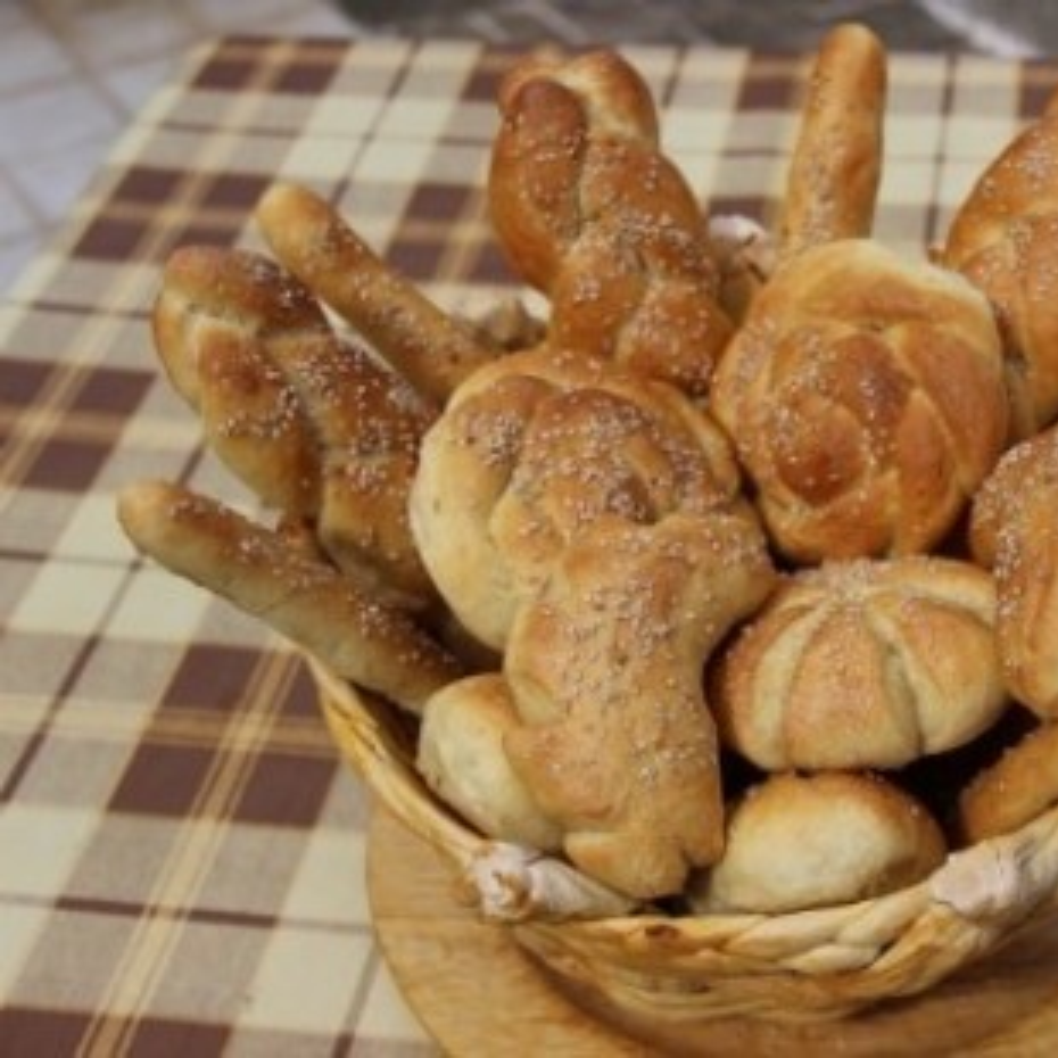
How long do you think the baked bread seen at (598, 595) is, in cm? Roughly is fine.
17
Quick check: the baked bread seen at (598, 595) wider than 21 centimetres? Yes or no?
No
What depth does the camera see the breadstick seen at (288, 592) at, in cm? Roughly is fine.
100
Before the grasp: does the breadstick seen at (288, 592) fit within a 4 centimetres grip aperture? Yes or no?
Yes
